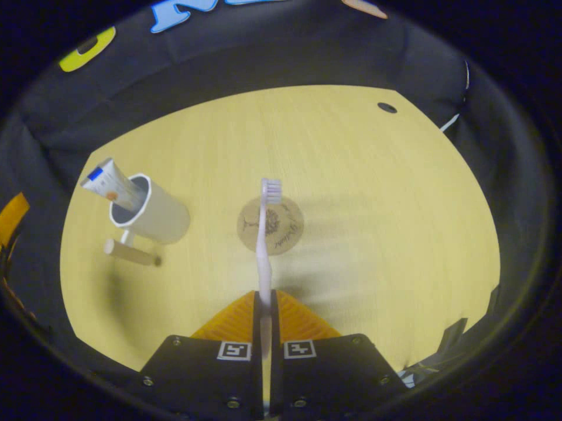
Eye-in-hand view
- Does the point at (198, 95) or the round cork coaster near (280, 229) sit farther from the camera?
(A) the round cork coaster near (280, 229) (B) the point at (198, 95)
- (B) the point at (198, 95)
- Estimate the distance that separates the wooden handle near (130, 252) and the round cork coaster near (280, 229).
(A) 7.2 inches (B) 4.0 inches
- (A) 7.2 inches
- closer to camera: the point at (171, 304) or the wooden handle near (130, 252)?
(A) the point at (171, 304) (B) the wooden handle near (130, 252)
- (B) the wooden handle near (130, 252)
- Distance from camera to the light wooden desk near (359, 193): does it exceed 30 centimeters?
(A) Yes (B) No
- (B) No
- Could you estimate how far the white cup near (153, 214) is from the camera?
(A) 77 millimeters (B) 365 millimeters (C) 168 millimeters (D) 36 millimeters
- (C) 168 millimeters
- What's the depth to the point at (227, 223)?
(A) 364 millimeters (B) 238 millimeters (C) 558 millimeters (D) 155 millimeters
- (B) 238 millimeters
